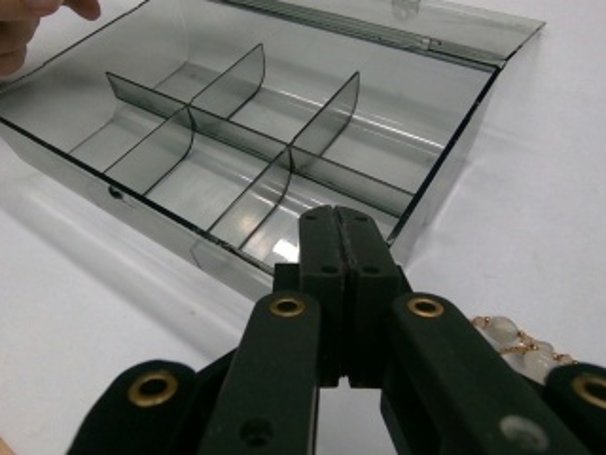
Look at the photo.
Depth comparison between point column 330, row 382 and point column 8, row 65: which is farther?
point column 8, row 65

Need the closer of point column 194, row 196 and point column 347, row 325 to the camera.
point column 347, row 325

What's the z-distance of point column 430, row 131 from the camera? In inches, please. Digits only.
8.1

Could you estimate how far point column 504, row 175 is from the camera? In inches, please. Digits only.
7.3

Compute the depth of point column 417, row 325 in camera coordinates. In inches, please. Digits only.
2.6

Compute the norm of the vector from point column 347, row 325 to point column 8, row 65. In inches, please. Digits only.
9.9

